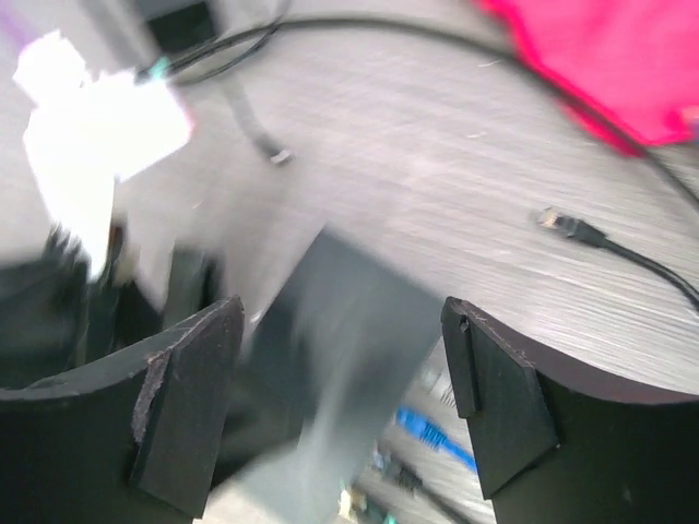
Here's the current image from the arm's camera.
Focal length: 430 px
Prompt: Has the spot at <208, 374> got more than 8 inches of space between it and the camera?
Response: No.

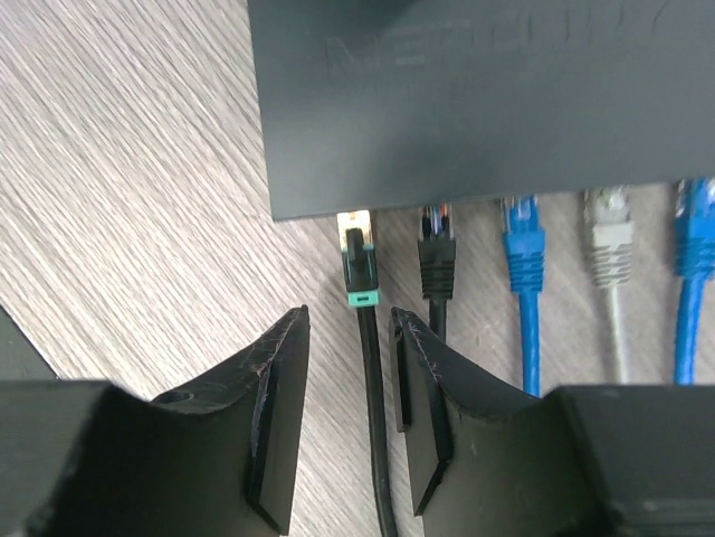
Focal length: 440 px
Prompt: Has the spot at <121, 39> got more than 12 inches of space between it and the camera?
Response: No.

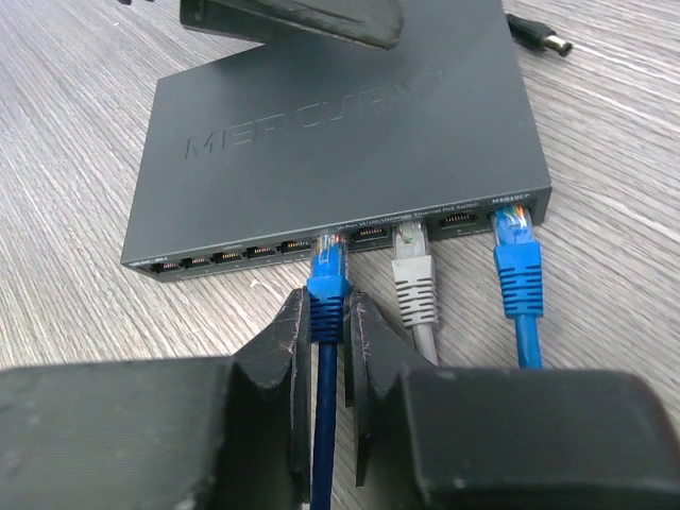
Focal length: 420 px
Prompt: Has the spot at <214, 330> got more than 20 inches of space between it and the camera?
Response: No.

